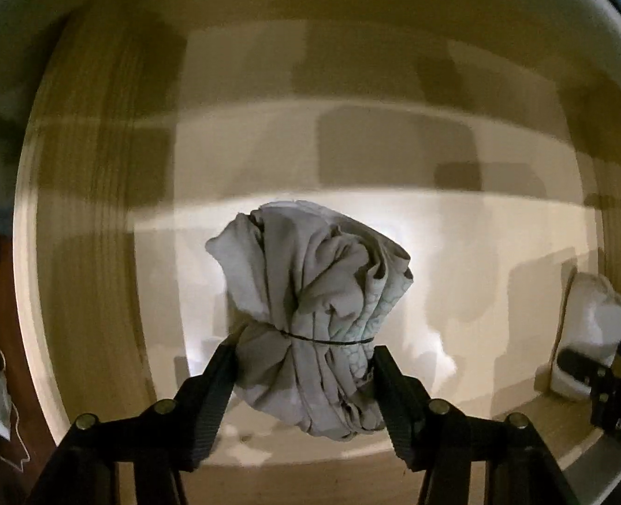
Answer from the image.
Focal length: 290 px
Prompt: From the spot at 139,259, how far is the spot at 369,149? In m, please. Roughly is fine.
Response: 0.13 m

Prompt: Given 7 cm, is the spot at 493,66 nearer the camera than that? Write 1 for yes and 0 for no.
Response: 0

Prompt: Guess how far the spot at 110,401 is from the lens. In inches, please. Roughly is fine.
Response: 4 in

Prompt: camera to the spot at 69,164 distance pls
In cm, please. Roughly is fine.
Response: 8 cm

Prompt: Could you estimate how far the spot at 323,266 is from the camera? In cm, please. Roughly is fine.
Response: 10 cm

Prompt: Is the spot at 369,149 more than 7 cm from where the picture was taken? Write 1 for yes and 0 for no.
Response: 1

